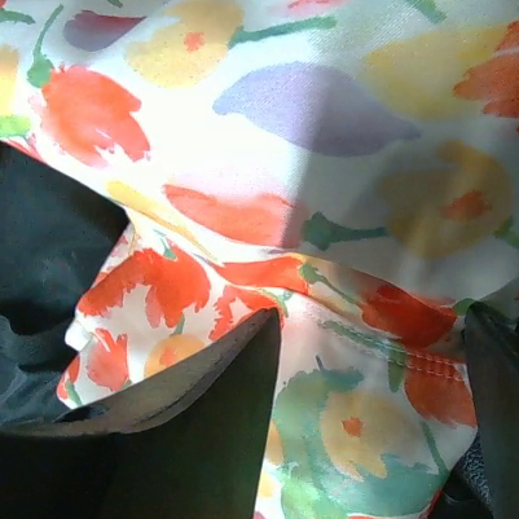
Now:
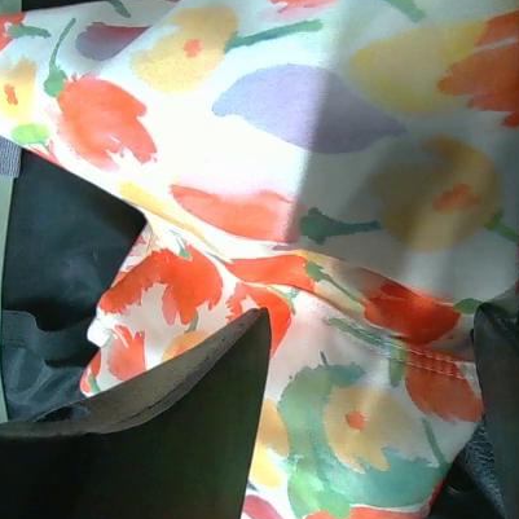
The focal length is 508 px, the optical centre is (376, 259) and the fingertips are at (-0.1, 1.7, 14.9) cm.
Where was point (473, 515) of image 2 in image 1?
out of view
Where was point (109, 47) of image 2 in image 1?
[100, 37]
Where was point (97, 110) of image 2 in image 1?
[86, 103]
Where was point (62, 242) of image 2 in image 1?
[39, 242]
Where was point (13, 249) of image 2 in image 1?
out of view
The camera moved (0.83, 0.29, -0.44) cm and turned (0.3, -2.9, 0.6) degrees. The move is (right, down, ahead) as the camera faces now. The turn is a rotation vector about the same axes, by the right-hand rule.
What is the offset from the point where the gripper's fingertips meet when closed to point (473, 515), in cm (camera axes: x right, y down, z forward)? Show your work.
Same point in image 1: out of view, so can't triangulate
Depth by eye: about 17.4 cm
Right of the camera: about 3.4 cm
Down from the camera: about 8.9 cm
Offset = (right, down, depth) - fingertips = (3.4, 8.9, 17.4) - (-0.1, 1.7, 14.9) = (3.5, 7.2, 2.5) cm
Is that point where the fingertips would close? no
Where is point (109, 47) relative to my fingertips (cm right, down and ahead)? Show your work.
Same point in image 1: (100, 37)
Lens distortion: small
With the camera's turn undone = (100, 37) rotated by (-0.3, 2.9, -0.6) degrees = (131, 48)
Disparity in x = 131 - 109 = 22 px
Pixels from centre = 131 - 376 = -245 px
Depth = (focal length * move right - pixels from centre * move ahead) / disparity = (508 * 0.83 - (-245) * (-0.44)) / 22 = (421.64 - 107.8) / 22 = 313.84 / 22 = 14.3 cm
Right of the camera: about -7.6 cm
Down from the camera: about -6.1 cm
Offset = (right, down, depth) - fingertips = (-7.6, -6.1, 14.3) - (-0.1, 1.7, 14.9) = (-7.5, -7.8, -0.6) cm
Is that point where the fingertips would close? no
